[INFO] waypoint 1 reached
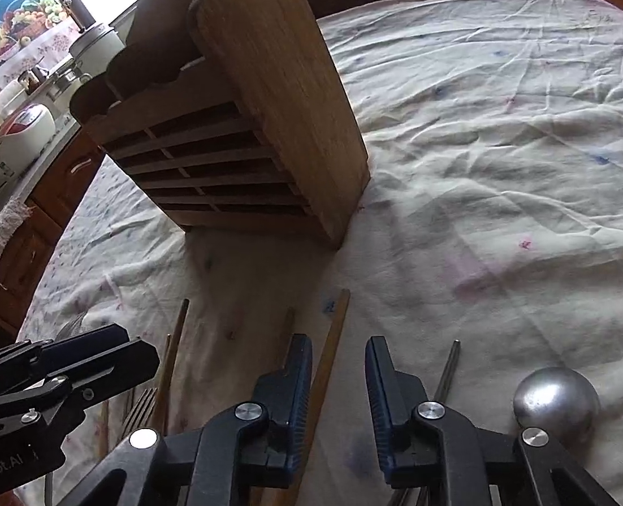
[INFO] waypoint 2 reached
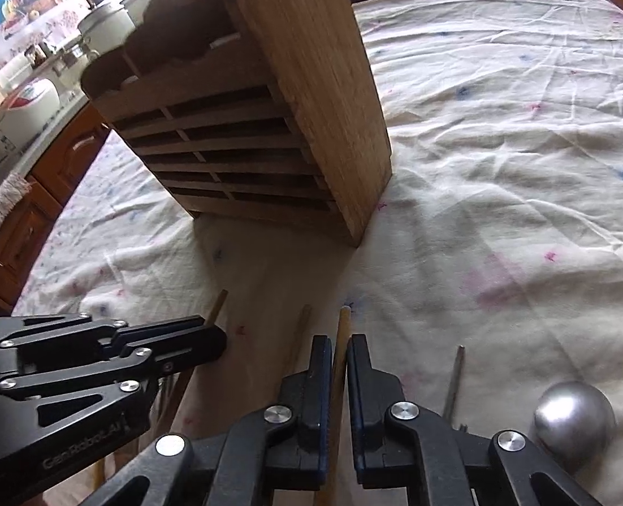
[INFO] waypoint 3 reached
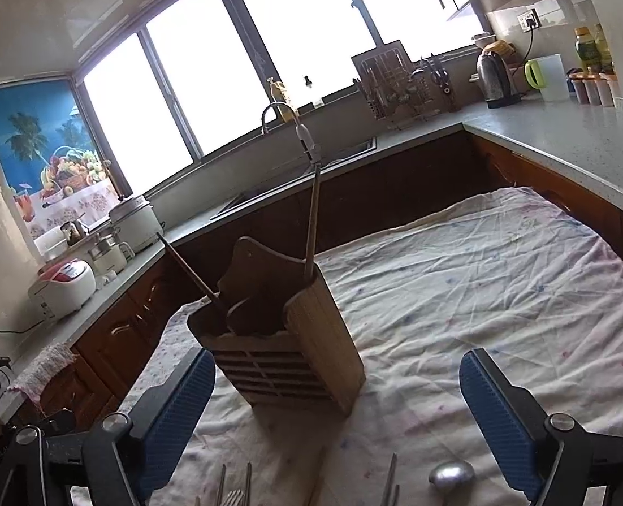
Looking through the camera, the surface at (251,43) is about 180.9 centimeters away.
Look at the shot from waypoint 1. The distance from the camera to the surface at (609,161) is 13.5 centimeters.
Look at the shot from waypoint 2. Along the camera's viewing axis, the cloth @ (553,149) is 16.0 centimeters out.
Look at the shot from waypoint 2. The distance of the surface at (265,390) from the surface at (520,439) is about 11.6 centimeters.
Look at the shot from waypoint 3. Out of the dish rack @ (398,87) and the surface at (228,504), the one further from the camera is the dish rack @ (398,87).
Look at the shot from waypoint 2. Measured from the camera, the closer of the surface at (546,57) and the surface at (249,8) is the surface at (249,8).
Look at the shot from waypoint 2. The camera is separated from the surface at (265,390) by 15.0 centimeters.
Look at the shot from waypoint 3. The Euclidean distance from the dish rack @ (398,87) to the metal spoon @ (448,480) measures 159.7 centimeters.
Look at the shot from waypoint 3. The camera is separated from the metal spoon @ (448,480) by 20.7 centimeters.
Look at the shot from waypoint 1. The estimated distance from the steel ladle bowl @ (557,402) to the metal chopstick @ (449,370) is 4.6 centimeters.
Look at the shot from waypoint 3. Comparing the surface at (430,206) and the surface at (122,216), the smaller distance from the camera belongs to the surface at (430,206).
